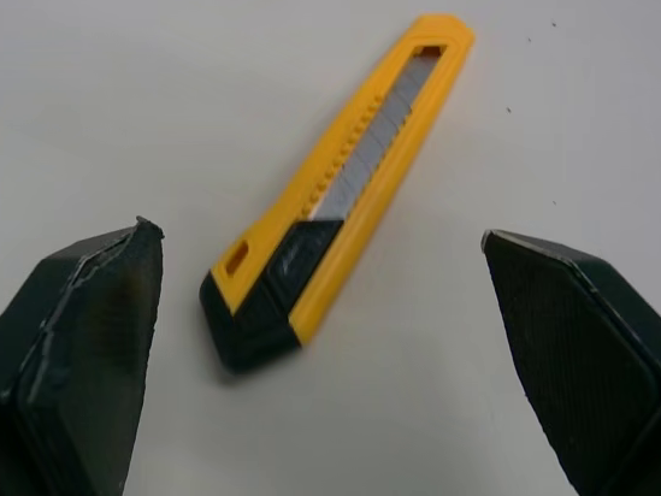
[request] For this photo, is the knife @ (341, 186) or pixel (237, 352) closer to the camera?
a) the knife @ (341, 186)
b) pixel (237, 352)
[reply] b
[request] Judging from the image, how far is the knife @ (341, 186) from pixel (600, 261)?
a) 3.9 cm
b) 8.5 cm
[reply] b
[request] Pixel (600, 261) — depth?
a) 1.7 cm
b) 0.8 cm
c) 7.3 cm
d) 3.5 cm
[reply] c
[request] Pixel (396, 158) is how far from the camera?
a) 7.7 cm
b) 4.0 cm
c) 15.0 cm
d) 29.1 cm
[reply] c
